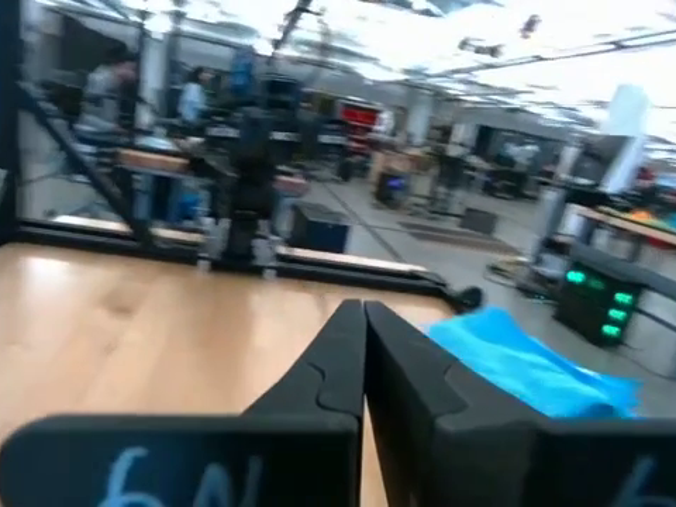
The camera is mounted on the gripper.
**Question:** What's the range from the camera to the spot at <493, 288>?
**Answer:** 4.02 m

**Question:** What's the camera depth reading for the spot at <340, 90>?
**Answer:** 5.26 m

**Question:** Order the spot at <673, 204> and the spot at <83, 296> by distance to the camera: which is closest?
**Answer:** the spot at <83, 296>

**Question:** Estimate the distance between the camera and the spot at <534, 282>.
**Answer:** 4.09 m

